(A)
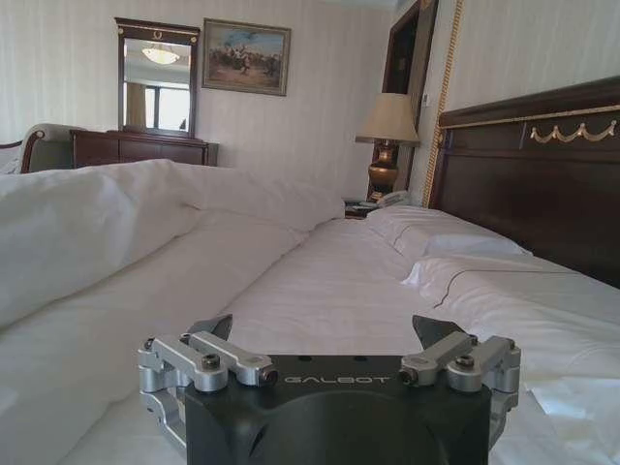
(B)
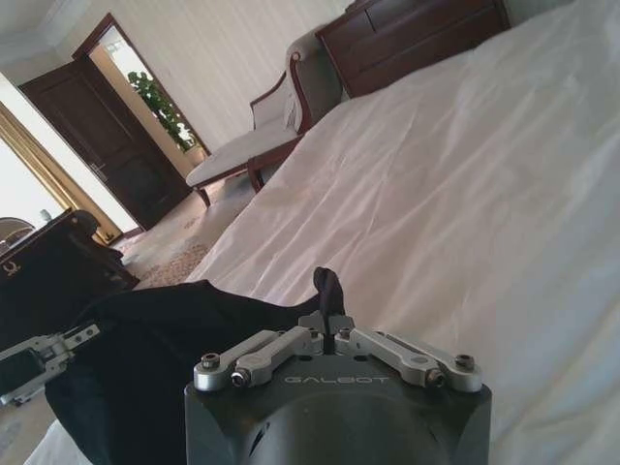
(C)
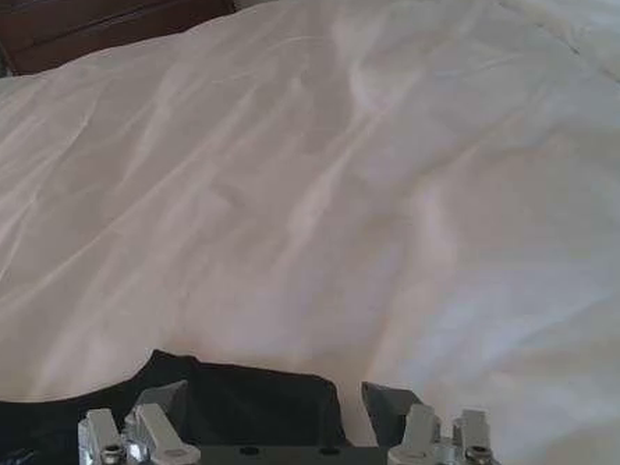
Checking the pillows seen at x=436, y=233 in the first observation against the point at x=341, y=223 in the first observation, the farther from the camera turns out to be the point at x=341, y=223 in the first observation.
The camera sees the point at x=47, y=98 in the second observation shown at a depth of 4.08 meters.
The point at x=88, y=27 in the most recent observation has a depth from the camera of 2.53 meters.
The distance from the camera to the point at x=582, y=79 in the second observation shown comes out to 0.64 meters.
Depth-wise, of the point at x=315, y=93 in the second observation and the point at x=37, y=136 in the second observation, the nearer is the point at x=315, y=93 in the second observation.
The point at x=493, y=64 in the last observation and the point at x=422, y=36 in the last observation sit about 0.14 meters from each other.
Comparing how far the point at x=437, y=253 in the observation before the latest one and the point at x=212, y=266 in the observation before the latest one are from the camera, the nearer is the point at x=437, y=253 in the observation before the latest one.
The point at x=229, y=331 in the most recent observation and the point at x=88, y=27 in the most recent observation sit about 2.60 meters from each other.
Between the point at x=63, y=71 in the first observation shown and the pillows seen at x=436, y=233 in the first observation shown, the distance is 3.78 meters.
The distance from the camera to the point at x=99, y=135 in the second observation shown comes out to 4.43 meters.
